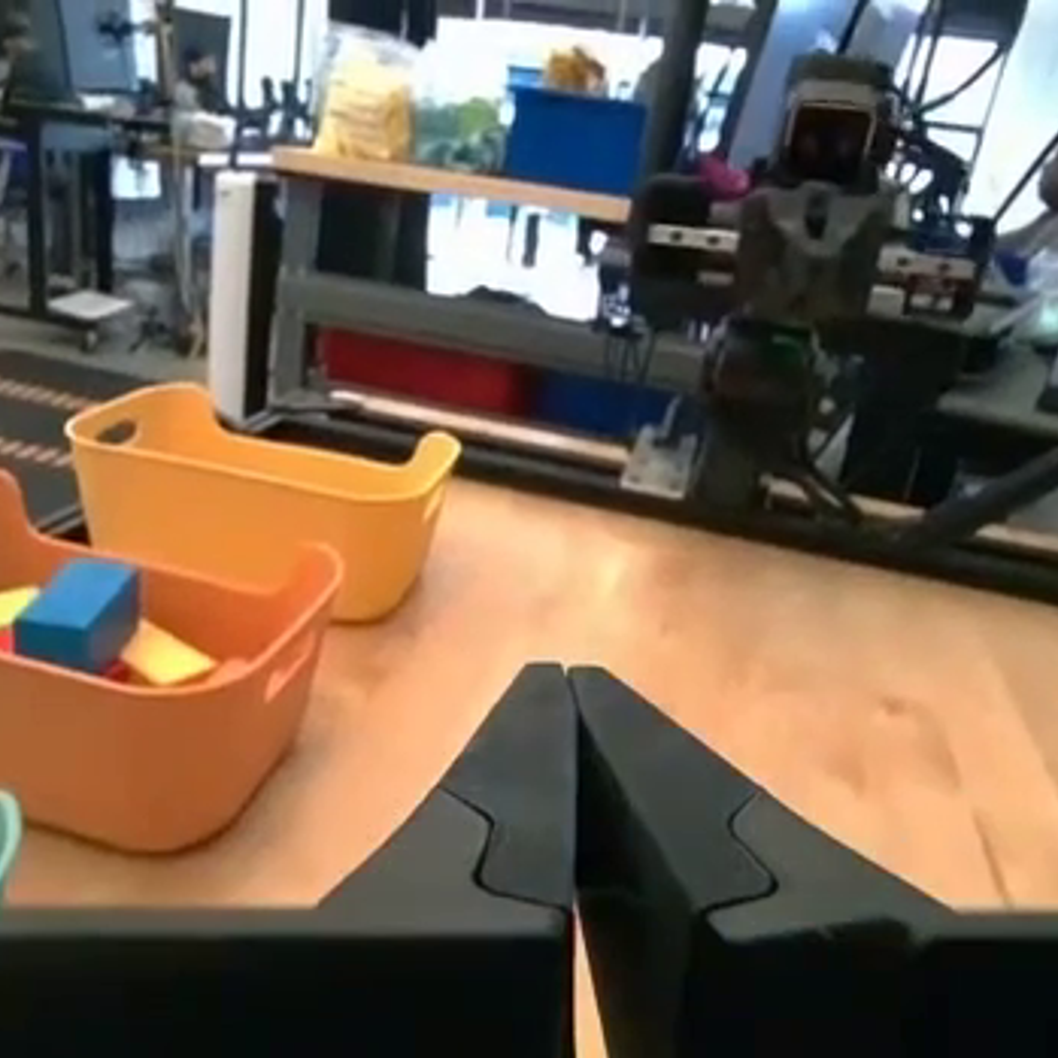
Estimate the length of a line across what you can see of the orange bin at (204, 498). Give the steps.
True size ≈ 19.4 cm
Opposite edges: (72, 464), (432, 535)
Apparent size = √((432 − 72)² + (535 − 464)²) = 367 px
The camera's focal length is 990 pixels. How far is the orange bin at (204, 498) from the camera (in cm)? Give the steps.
Depth = focal length × true size ÷ apparent size = 990 × 19.4 ÷ 367 = 52.3 cm
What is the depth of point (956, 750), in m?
0.496
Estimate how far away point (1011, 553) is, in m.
0.743
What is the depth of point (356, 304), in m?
2.615
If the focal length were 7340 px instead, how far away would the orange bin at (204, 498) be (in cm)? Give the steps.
Depth = focal length × true size ÷ apparent size = 7340 × 19.4 ÷ 367 = 388.0 cm
